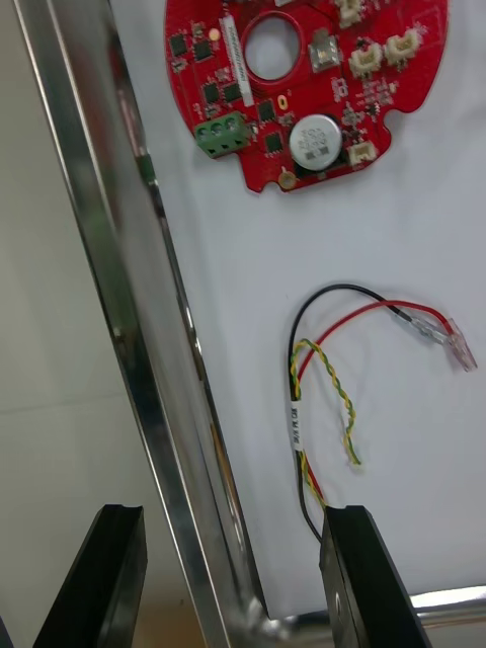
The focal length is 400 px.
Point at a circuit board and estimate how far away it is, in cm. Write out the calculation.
Location: (343, 79)
Edges: (174, 96), (426, 96)
Span in pixels = 426 - 174 = 252 px
Real span ≈ 8.5 cm
Distance from the camera = focal length × real span / span in pixels = 400 × 8.5 / 252 = 13.5 cm
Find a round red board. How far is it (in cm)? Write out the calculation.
Location: (359, 108)
Edges: (174, 96), (426, 96)
Span in pixels = 426 - 174 = 252 px
Real span ≈ 8.5 cm
Distance from the camera = focal length × real span / span in pixels = 400 × 8.5 / 252 = 13.5 cm
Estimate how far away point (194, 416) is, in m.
0.16
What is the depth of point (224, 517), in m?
0.18
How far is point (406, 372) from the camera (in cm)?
16.6
